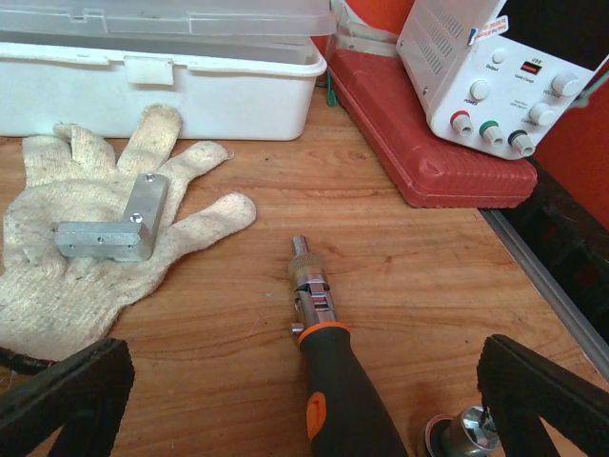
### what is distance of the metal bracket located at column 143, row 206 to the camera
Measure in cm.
23.5 cm

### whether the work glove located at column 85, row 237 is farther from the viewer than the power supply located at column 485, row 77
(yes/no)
no

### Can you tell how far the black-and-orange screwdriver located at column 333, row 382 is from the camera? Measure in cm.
15.6 cm

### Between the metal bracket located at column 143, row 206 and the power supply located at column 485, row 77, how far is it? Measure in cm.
24.8 cm

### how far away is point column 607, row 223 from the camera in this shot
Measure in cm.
30.0 cm

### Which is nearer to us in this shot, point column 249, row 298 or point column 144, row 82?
point column 249, row 298

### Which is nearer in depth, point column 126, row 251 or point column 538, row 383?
point column 538, row 383

